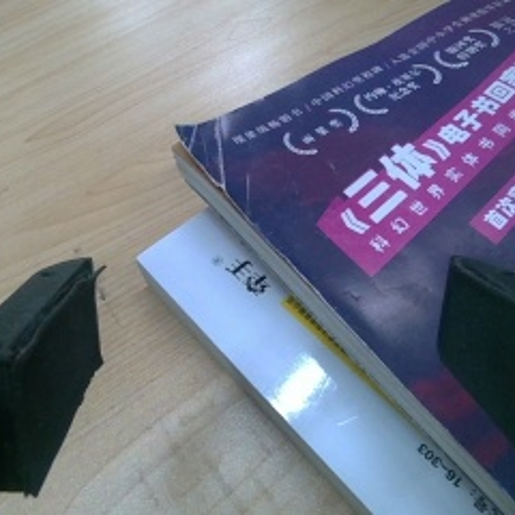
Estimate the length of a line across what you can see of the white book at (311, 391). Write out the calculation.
Actual span ≈ 2.4 cm
Edges: (281, 421), (341, 364)
Span in pixels = √((341 − 281)² + (421 − 364)²) = 83 px
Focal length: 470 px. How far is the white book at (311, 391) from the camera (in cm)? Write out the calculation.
Distance = focal length × actual span ÷ span in pixels = 470 × 2.4 ÷ 83 = 13.6 cm
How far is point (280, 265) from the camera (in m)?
0.14
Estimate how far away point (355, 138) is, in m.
0.16
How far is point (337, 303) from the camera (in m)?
0.12
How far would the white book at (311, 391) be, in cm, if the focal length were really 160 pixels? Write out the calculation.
Distance = focal length × actual span ÷ span in pixels = 160 × 2.4 ÷ 83 = 4.6 cm
